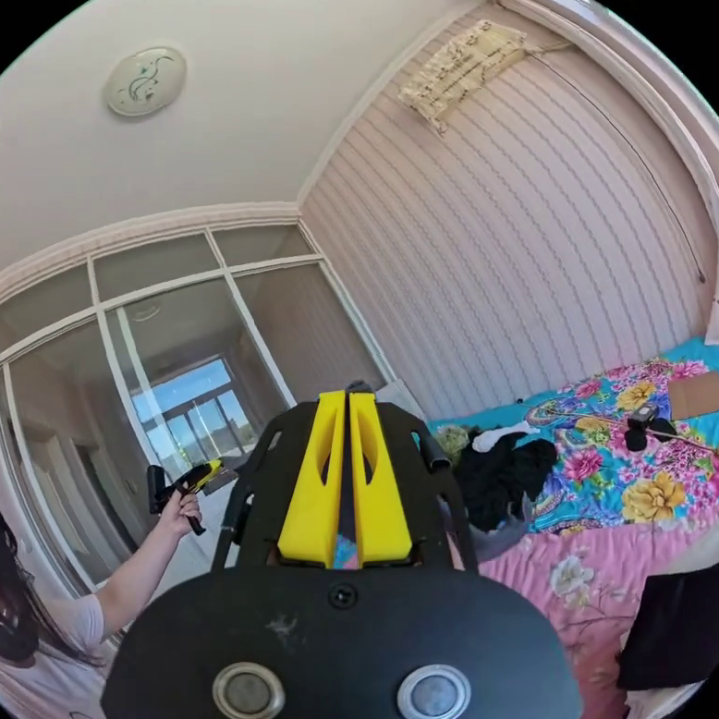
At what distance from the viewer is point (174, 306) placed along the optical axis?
162.1 cm

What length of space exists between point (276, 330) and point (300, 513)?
2.109 meters

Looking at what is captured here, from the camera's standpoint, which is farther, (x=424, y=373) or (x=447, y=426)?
(x=424, y=373)

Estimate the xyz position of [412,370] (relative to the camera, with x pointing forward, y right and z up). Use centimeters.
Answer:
(221.6, 45.8, -8.6)

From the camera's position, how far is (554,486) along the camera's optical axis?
768mm

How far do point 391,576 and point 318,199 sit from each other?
2.858 m

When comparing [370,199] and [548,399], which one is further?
[370,199]

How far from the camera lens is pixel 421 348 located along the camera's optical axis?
211.2 centimetres

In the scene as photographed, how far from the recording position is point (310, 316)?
7.444 ft

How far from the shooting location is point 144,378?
1.349 m

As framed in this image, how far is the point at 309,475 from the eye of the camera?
0.073m

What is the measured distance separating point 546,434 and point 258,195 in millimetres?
2930

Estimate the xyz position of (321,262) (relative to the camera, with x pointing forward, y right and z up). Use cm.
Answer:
(246.5, -36.6, 95.5)

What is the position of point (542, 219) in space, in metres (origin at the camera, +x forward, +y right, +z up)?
(1.269, 1.123, 0.891)

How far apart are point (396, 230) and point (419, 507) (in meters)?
2.188

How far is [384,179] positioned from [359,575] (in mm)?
2374

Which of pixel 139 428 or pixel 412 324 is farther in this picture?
pixel 412 324

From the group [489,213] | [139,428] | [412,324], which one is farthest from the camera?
[412,324]

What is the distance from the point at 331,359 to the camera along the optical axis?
2221 millimetres

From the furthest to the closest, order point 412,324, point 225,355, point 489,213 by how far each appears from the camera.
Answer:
point 412,324
point 225,355
point 489,213

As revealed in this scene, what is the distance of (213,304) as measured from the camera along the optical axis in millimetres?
1807

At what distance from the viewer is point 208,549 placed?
1.035 m

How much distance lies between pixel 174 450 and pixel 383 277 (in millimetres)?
2035
